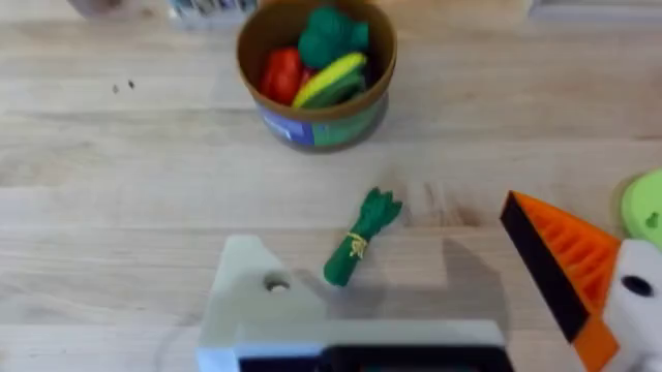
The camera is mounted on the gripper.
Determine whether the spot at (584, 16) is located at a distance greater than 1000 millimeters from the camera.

no

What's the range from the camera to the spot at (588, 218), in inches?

Depth: 14 inches.

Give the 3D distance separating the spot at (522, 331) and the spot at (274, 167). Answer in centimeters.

Around 27 centimeters.

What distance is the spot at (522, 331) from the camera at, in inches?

I'd estimate 13 inches.

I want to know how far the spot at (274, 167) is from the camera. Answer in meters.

Somewhere near 0.39 meters.

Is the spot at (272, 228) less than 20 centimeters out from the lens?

no

